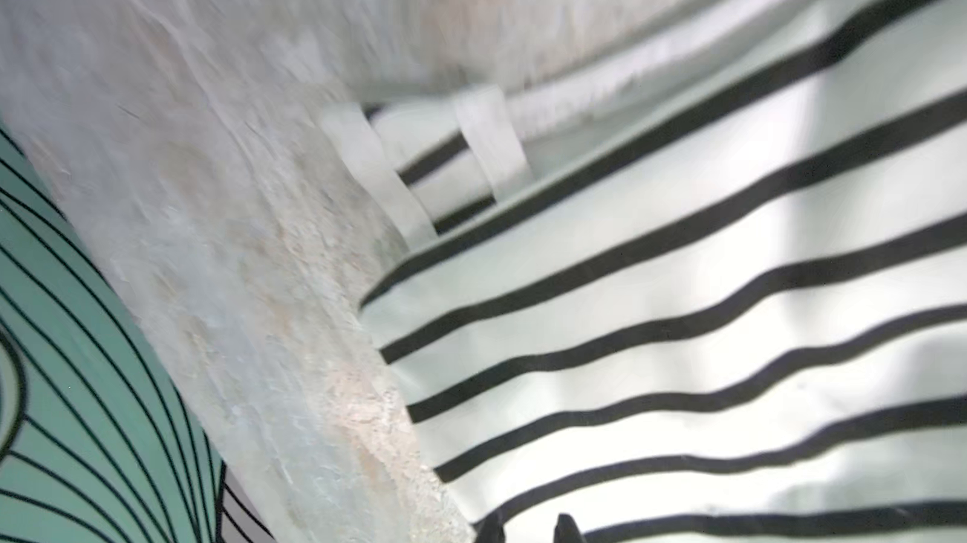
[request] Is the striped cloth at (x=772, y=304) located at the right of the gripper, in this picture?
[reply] yes
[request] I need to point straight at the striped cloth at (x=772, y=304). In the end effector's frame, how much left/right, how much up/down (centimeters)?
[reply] right 5.5 cm, up 4.5 cm
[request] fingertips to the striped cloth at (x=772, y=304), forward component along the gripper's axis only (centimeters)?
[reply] 1.9 cm
